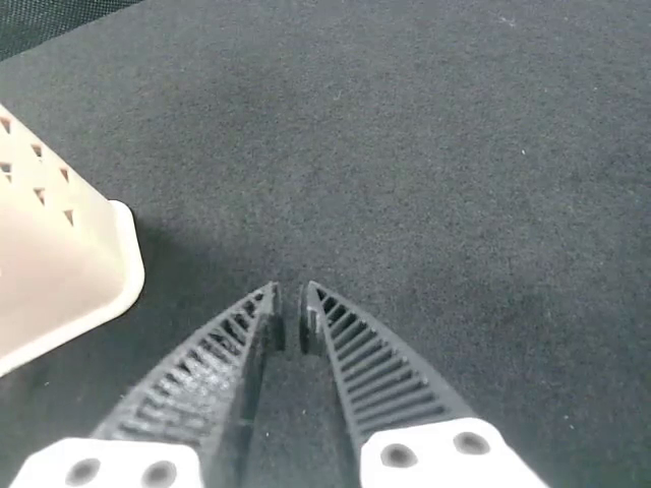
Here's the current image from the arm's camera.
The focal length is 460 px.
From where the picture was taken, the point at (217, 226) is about 22cm away.
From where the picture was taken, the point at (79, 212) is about 20cm away.
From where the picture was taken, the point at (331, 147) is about 22cm away.
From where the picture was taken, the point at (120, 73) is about 30cm away.
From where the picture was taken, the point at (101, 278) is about 20cm away.
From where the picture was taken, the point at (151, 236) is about 23cm away.
